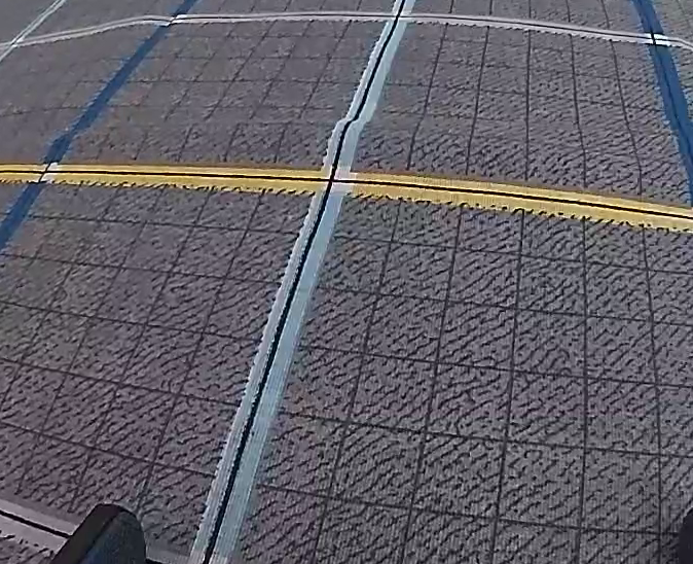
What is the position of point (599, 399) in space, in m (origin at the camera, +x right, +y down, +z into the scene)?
(0.053, 0.025, 0.124)

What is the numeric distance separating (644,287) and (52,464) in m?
0.146

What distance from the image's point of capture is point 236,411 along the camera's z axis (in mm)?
134

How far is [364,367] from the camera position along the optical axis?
137 mm

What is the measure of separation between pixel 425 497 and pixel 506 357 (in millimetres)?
37

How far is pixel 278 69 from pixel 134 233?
0.290ft

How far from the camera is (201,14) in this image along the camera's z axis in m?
0.269

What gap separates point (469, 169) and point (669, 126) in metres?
0.073

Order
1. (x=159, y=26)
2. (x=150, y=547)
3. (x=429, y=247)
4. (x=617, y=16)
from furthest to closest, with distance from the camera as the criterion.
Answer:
1. (x=159, y=26)
2. (x=617, y=16)
3. (x=429, y=247)
4. (x=150, y=547)

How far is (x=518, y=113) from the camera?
192 millimetres

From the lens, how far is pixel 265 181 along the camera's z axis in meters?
0.182

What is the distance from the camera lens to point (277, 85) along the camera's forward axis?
21.6cm

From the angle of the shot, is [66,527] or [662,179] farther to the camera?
[662,179]

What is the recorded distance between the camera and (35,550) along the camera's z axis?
0.116m

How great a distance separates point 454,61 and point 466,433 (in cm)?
14.5

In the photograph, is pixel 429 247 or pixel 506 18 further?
pixel 506 18

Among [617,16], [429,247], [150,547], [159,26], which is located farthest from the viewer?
[159,26]

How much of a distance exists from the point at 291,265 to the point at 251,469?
55 mm

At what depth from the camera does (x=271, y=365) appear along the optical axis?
140mm

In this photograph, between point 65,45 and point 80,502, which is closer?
point 80,502

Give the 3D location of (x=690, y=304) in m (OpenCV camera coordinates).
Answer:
(0.083, 0.004, 0.137)

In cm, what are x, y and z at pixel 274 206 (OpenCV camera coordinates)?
(-2.0, -2.1, 17.5)

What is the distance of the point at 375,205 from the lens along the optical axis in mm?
170
